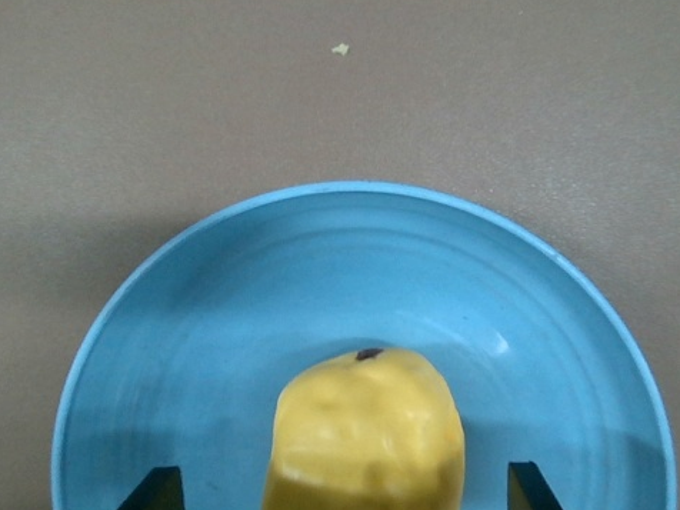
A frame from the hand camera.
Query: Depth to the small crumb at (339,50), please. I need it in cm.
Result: Approx. 18.8 cm
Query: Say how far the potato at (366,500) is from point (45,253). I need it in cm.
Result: Approx. 14.5 cm
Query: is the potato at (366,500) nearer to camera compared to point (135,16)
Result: Yes
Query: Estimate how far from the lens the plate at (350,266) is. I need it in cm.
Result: Approx. 18.2 cm
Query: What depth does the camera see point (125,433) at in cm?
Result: Approx. 19.0 cm
